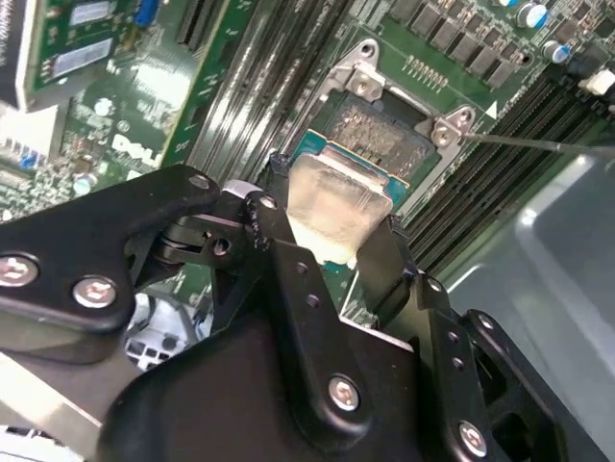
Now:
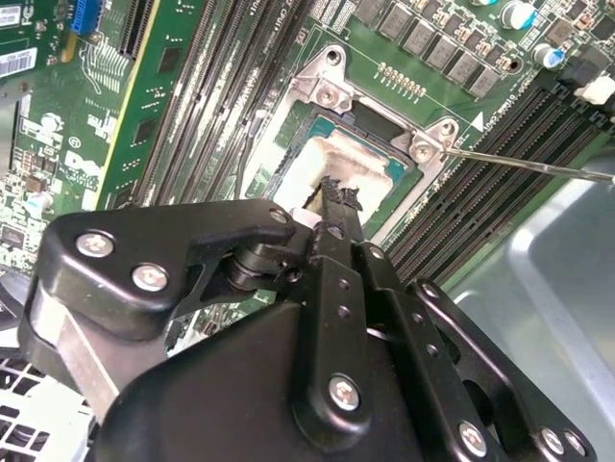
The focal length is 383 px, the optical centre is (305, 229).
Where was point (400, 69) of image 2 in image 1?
[426, 62]
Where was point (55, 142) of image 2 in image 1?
[104, 126]
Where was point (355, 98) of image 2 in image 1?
[385, 88]
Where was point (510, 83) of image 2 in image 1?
[522, 75]
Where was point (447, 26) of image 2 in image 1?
[469, 24]
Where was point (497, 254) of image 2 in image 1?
[505, 230]
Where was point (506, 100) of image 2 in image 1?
[518, 90]
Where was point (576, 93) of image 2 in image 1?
[579, 85]
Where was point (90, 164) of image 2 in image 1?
[137, 146]
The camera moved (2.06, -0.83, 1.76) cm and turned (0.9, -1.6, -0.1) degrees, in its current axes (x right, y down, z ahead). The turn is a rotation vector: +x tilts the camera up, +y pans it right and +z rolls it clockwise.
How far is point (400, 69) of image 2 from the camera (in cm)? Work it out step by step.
In image 1: (426, 62)
Lens distortion: small
Corrected for the turn = (426, 62) rotated by (-0.9, 1.6, 0.1) degrees = (437, 68)
Parallax in x = 437 − 400 = 37 px
Pixels from centre = 437 − 305 = 132 px
Depth = (focal length × move right − pixels from centre × move ahead) ÷ parallax = (383 × 2.06 − 132 × 1.76) ÷ 37 = (788.98 − 232.32) ÷ 37 = 556.66 ÷ 37 = 15.0 cm
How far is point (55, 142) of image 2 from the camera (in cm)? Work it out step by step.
In image 1: (104, 126)
Lens distortion: small
Corrected for the turn = (104, 126) rotated by (-0.9, 1.6, 0.1) degrees = (118, 133)
Parallax in x = 118 − 55 = 63 px
Pixels from centre = 118 − 305 = -187 px
Depth = (focal length × move right − pixels from centre × move ahead) ÷ parallax = (383 × 2.06 − (-187) × 1.76) ÷ 63 = (788.98 − (-329.12)) ÷ 63 = 1118.1 ÷ 63 = 17.7 cm
